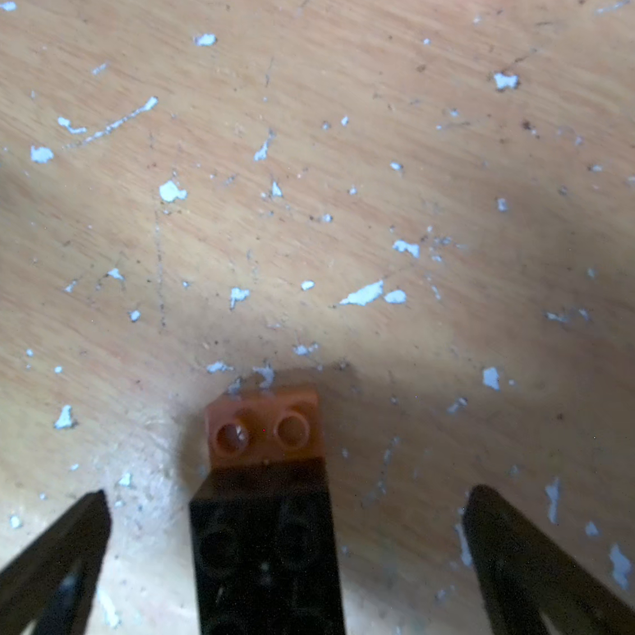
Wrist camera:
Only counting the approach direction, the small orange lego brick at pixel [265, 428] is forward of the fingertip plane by 1.7 centimeters.
